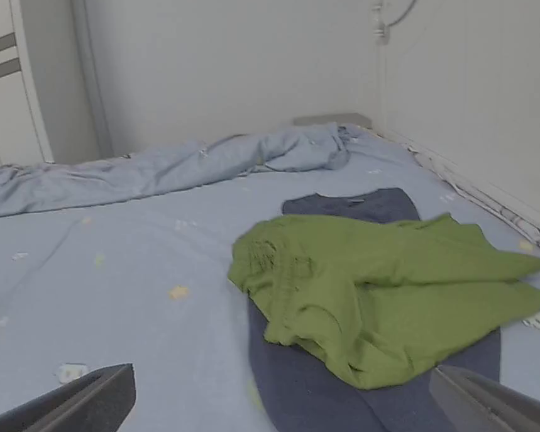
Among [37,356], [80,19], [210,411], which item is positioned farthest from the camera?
[80,19]

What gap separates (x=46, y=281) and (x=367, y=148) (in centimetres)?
101.8

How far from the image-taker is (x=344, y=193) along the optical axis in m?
0.78

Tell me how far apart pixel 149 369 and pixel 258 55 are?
1.73 m

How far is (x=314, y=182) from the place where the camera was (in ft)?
2.87

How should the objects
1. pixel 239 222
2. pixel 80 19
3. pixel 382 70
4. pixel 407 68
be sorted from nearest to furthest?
pixel 239 222 → pixel 407 68 → pixel 382 70 → pixel 80 19

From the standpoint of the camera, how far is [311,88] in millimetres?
1791

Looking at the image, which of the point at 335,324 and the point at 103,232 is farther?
the point at 103,232

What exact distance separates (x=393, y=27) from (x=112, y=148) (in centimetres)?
167.5

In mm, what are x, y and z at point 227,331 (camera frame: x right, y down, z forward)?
(-54, 146, 399)

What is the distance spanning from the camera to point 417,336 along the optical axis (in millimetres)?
338

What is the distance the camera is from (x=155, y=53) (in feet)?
5.46

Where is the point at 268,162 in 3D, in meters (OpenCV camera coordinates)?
(-0.006, -0.168, 1.014)

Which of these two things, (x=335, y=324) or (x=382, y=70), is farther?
(x=382, y=70)

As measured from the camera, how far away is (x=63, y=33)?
4.691 ft

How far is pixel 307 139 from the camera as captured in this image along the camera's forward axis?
3.355 ft

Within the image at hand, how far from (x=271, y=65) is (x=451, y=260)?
63.47 inches

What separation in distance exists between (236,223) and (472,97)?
638 mm

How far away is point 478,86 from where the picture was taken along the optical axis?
65.1cm

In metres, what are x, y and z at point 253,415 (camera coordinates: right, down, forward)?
(-0.017, 0.195, 0.288)

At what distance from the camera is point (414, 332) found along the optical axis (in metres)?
0.34

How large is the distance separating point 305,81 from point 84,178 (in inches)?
51.56
